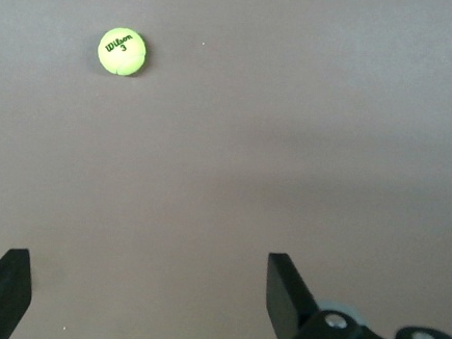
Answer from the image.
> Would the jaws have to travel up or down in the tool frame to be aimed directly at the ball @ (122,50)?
up
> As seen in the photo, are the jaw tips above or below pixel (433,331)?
above
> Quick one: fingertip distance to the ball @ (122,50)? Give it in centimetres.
roughly 43.3 cm
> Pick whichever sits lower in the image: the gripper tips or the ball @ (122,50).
the gripper tips
